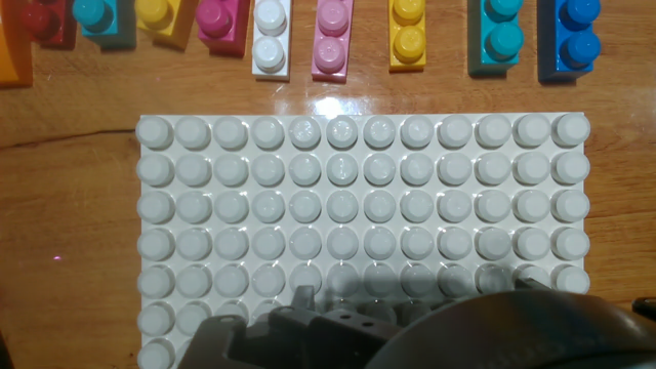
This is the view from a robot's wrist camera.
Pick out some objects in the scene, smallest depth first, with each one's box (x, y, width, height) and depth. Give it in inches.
- blue toy brick: [468, 0, 56, 76], 14.4 in
- blue toy brick: [538, 0, 63, 82], 14.6 in
- magenta toy brick: [196, 0, 54, 57], 14.7 in
- red toy brick: [22, 0, 55, 49], 15.3 in
- yellow toy brick: [388, 0, 38, 72], 15.3 in
- white toy brick: [252, 0, 40, 81], 15.3 in
- magenta toy brick: [312, 0, 42, 83], 15.4 in
- white studded baseplate: [136, 113, 454, 256], 15.7 in
- orange toy brick: [0, 0, 33, 87], 16.0 in

